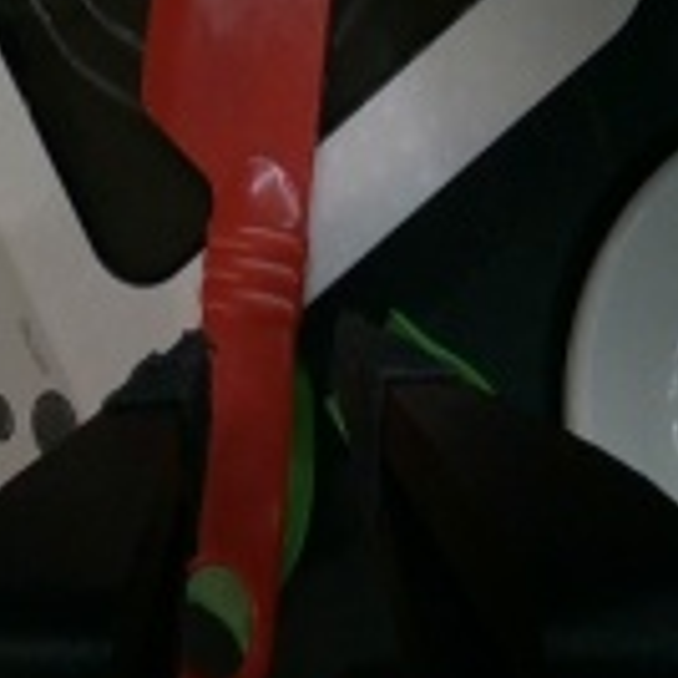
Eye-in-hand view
the spot at pixel x=154, y=63/the spot at pixel x=629, y=189 farther from lens: The spot at pixel x=629, y=189
the spot at pixel x=245, y=488/the spot at pixel x=599, y=538 farther from lens: The spot at pixel x=245, y=488
camera depth of the spot at pixel x=88, y=397: 6.7 inches
